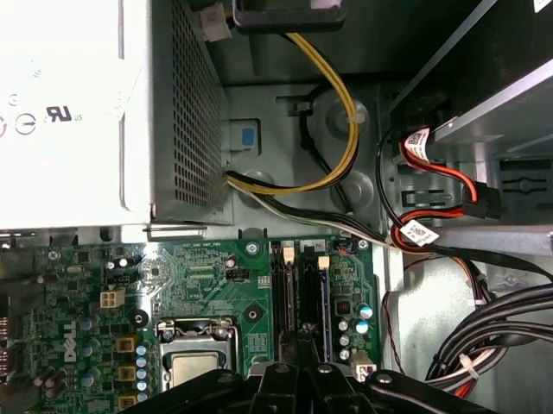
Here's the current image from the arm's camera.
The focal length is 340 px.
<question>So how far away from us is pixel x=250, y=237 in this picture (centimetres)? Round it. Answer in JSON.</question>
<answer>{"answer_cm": 24}</answer>
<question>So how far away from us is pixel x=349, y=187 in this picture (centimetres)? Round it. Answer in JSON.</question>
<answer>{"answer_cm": 24}</answer>
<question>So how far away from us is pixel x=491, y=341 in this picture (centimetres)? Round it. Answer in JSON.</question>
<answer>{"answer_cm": 17}</answer>
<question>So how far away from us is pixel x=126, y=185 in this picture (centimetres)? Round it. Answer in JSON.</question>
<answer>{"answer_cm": 9}</answer>
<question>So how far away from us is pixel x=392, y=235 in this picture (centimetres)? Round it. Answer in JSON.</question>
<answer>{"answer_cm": 20}</answer>
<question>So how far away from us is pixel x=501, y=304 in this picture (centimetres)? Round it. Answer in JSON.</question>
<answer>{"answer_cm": 17}</answer>
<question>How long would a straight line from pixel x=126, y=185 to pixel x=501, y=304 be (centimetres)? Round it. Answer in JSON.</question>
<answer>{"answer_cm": 18}</answer>
